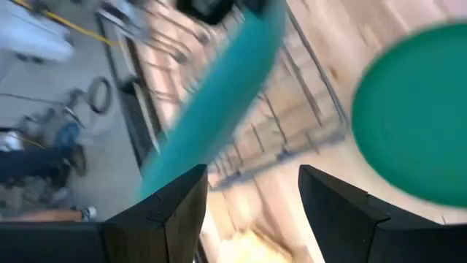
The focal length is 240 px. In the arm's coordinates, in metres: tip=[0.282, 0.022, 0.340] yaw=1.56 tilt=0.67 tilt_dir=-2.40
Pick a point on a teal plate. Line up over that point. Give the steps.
Teal plate: pixel (218, 95)
Going straight down, the gripper lands at: (336, 165)
Error right in the picture ~ -0.036 m
Error up in the picture ~ 0.048 m
Picture right, in the arm's axes = (cos(yaw), sin(yaw)) = (cos(1.56), sin(1.56)) = (0.011, 1.000)
Picture up, in the arm's axes = (-sin(yaw), cos(yaw)) = (-1.000, 0.011)
Move = error right * picture right + error up * picture up = -0.036 * (0.011, 1.000) + 0.048 * (-1.000, 0.011) = (-0.048, -0.035) m
Goal = tip + move = (0.282, 0.022) + (-0.048, -0.035) = (0.234, -0.013) m
Length of the move = sqrt((-0.048)**2 + (-0.035)**2) = 0.059 m
Lined up to begin with (within 0.02 m)? 0.059 >= 0.02, so no
